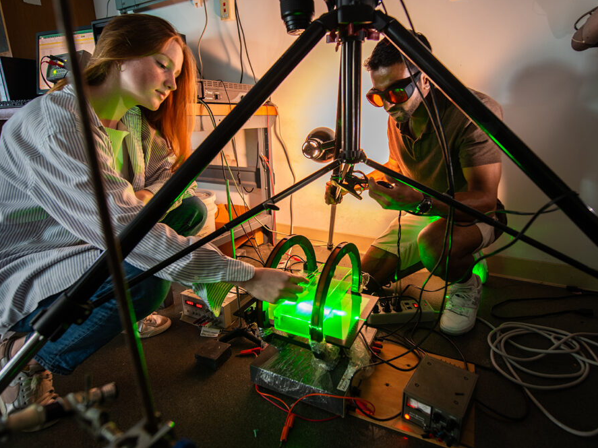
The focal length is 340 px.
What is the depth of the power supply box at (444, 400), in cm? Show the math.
Opposite edges: (453, 364), (425, 435)
Real span ≈ 19.3 cm
Apparent span = √((453 − 425)² + (435 − 364)²) = 76 px
Distance = focal length × real span / apparent span = 340 × 19.3 / 76 = 86.3 cm
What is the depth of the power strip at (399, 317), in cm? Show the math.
Opposite edges: (368, 317), (439, 312)
Real span ≈ 28.5 cm
Apparent span = √((439 − 368)² + (317 − 312)²) = 71 px
Distance = focal length × real span / apparent span = 340 × 28.5 / 71 = 136.5 cm
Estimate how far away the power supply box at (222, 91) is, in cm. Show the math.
Opposite edges: (197, 83), (251, 88)
Real span ≈ 27.1 cm
Apparent span = √((251 − 197)² + (88 − 83)²) = 54 px
Distance = focal length × real span / apparent span = 340 × 27.1 / 54 = 170.6 cm
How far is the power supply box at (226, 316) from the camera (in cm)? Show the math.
Opposite edges: (181, 298), (250, 297)
Real span ≈ 28.6 cm
Apparent span = √((250 − 181)² + (298 − 297)²) = 69 px
Distance = focal length × real span / apparent span = 340 × 28.6 / 69 = 140.9 cm
